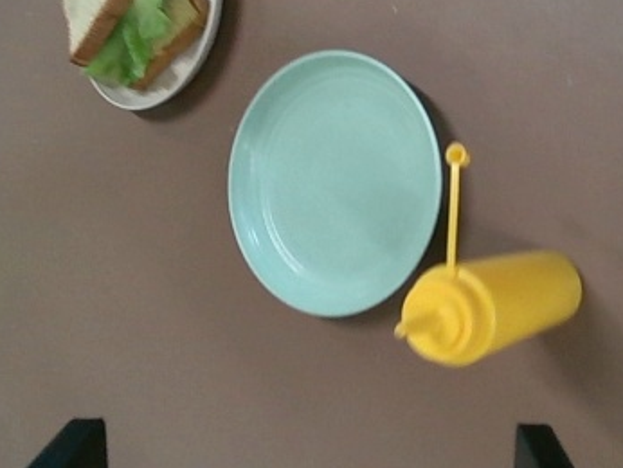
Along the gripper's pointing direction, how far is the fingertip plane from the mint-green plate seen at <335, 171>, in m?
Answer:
~0.381 meters
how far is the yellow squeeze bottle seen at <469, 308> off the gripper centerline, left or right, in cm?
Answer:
6.3 centimeters to the right
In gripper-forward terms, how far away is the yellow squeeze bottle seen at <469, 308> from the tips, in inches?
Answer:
~6.5 inches
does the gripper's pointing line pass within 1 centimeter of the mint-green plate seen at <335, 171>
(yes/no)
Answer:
no
